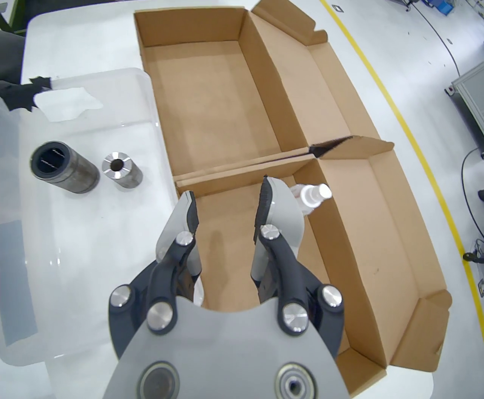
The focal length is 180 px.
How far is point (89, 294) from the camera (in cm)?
23.9
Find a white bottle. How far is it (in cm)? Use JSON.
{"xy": [312, 195], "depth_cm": 19.1}
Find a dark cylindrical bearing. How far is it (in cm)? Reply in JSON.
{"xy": [64, 168], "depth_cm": 20.5}
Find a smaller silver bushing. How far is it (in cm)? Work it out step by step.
Pixel: (121, 170)
Edge pixels: (107, 155), (137, 186)
Size in pixels = sqrt((137 - 107)**2 + (186 - 155)**2) = 43 px
Physical size ~ 5.8 cm
Depth = focal length * physical size / size in pixels = 180 * 5.8 / 43 = 24.3 cm
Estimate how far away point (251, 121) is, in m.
0.35
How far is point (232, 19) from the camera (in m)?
0.35
